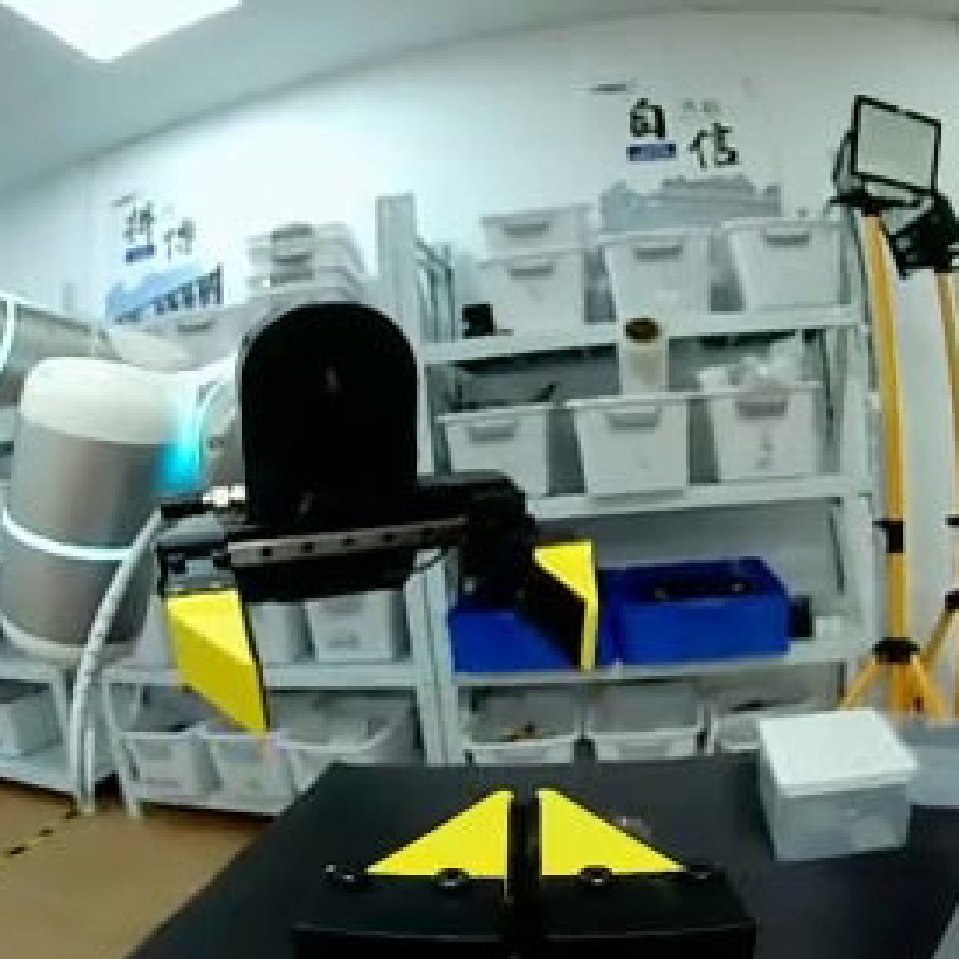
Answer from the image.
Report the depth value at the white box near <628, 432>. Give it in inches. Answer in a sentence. Relative to the camera, the white box near <628, 432> sits at a depth of 66.8 inches.
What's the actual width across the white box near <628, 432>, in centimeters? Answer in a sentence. Width-wise, the white box near <628, 432> comes in at 24.7 centimeters.
